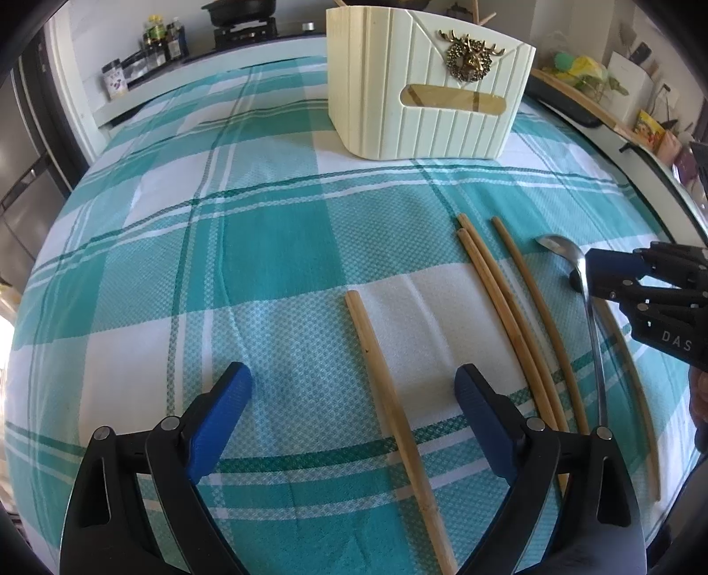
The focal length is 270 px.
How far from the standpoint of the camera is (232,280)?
13.9 cm

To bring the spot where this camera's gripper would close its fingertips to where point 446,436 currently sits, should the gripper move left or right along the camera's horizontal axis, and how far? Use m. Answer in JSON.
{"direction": "right", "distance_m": 0.040}

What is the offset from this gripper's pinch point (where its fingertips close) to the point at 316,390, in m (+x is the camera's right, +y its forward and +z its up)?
(-0.015, -0.019, -0.007)

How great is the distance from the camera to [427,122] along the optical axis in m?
0.173

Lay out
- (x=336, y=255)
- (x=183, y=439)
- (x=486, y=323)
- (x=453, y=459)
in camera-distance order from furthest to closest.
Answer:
1. (x=336, y=255)
2. (x=486, y=323)
3. (x=453, y=459)
4. (x=183, y=439)

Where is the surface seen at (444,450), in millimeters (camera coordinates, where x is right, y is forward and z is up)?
(39, 97, -66)

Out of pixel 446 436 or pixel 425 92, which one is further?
pixel 425 92

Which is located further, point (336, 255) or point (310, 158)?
point (310, 158)

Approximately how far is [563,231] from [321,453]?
0.750 ft

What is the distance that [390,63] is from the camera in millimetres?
129

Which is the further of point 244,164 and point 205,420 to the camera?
point 244,164

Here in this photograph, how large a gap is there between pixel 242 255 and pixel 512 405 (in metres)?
0.150

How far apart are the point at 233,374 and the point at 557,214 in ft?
0.852

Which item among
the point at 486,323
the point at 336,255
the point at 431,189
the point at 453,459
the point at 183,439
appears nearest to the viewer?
the point at 183,439

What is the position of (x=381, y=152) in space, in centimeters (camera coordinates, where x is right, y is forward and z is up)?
(2.3, 19.3, 10.9)

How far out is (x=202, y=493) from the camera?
3.21 inches

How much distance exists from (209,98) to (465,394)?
507mm

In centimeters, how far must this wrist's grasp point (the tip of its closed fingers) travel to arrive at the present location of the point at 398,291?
4.3

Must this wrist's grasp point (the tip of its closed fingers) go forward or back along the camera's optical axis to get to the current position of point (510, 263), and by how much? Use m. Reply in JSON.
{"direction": "forward", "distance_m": 0.018}

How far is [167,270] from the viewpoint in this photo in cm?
14.2

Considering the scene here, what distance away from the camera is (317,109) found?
256mm

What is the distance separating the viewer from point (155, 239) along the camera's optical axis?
15.6cm

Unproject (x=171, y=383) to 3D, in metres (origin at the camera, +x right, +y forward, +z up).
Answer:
(-0.088, 0.108, -0.045)

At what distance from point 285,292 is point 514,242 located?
0.148 meters

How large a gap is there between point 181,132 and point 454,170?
12.66 inches

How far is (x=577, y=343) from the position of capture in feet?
0.395

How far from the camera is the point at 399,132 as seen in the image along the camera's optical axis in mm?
179
